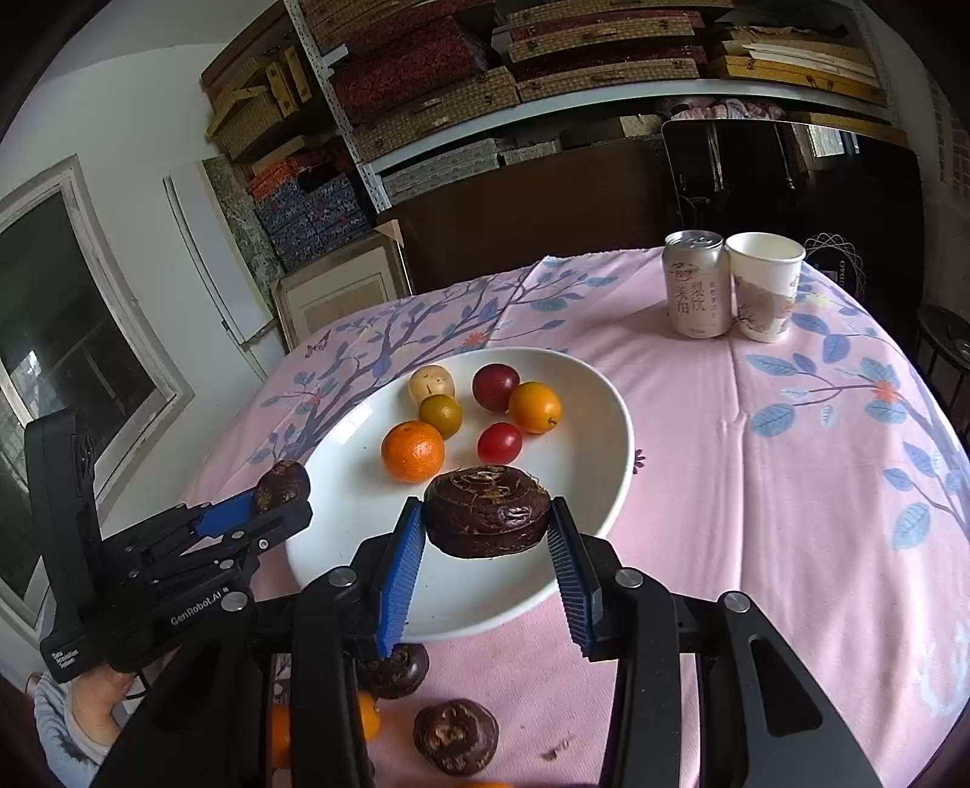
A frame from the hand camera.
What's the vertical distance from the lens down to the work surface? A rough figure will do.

It's 20 cm up.

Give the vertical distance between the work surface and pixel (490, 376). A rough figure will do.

Its height is 4 cm.

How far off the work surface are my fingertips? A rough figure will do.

The tips are 9 cm up.

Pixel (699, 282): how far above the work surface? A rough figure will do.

Its height is 6 cm.

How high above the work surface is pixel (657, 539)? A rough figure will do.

Its height is 0 cm.

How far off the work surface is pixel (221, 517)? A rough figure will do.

Its height is 10 cm.

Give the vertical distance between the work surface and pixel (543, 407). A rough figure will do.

It's 3 cm up.

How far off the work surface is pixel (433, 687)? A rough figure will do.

Its height is 0 cm.

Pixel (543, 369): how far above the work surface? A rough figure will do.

Its height is 2 cm.

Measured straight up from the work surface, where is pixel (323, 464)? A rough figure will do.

It's 3 cm up.

